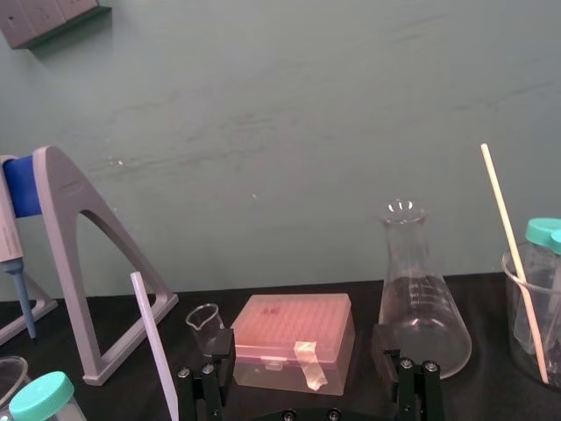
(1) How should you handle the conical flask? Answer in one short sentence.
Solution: Grip it gently around the neck and keep it upright, as it may be breakable.
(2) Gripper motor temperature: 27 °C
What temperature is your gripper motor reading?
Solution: 27 °C
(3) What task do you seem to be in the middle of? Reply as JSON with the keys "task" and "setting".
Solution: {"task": "handling or tidying labware on a bench, exact step unclear", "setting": "dark lab bench against a grey-green wall"}
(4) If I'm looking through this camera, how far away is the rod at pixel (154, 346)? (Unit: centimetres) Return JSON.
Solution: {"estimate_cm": 26.3}
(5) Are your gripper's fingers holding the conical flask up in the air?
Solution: No, it's standing on the bench.
